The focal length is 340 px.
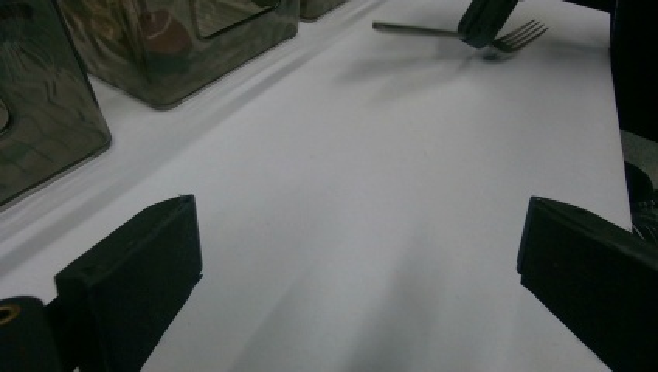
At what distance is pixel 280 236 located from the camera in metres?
0.156

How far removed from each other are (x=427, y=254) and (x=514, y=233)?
0.052 metres

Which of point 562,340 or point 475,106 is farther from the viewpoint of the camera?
point 475,106

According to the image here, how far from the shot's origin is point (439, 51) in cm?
30.5

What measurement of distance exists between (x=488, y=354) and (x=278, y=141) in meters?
0.147

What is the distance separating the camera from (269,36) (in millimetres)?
255

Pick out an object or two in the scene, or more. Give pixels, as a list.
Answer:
- fork (419, 30)

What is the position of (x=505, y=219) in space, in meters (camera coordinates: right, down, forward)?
(0.093, 0.018, 0.178)

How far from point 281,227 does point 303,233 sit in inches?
0.42

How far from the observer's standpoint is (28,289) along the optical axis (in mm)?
128

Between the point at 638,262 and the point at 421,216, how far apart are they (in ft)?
0.369

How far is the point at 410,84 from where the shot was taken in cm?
26.0

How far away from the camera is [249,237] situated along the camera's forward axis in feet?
0.504

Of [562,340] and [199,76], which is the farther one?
[199,76]

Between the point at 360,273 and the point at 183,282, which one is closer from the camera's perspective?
the point at 183,282

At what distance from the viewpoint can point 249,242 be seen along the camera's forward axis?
0.152 metres

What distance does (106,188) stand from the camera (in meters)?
0.163

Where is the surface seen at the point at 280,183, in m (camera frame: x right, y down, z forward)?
(-0.026, -0.001, 0.178)
